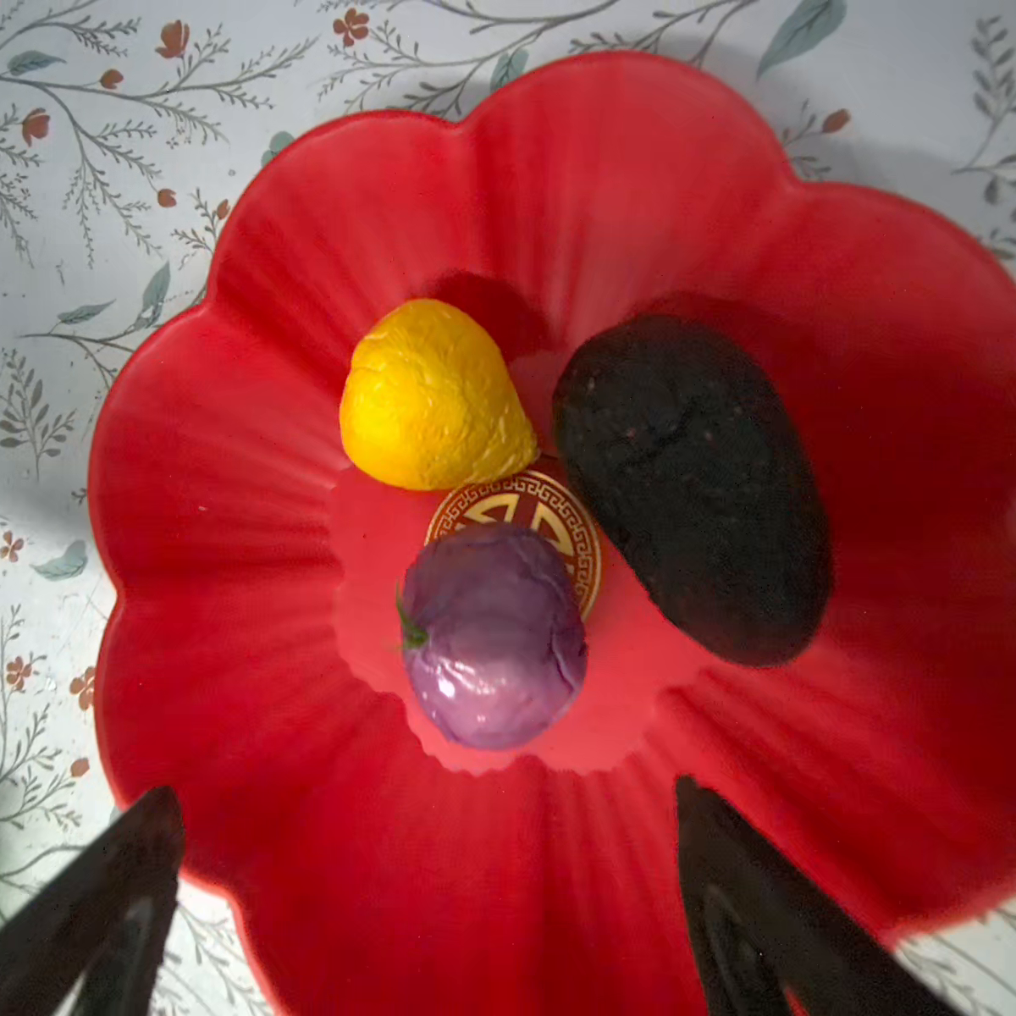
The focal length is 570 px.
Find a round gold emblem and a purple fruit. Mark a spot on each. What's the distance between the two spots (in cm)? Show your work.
Round gold emblem: at (527, 499), depth ~ 19.3 cm
Purple fruit: at (493, 650), depth ~ 14.0 cm
Gap in the image plane ~ 3.8 cm
Depth gap = 19.3 - 14.0 = 5.3 cm
Straight-line distance = sqrt(gap in the image plane**2 + depth gap**2) = sqrt(3.8**2 + 5.3**2) = 6.5 cm
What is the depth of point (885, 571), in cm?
14.6
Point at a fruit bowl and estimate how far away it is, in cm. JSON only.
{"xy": [431, 876], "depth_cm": 17.5}
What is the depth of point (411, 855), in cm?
17.8
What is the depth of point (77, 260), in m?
0.245
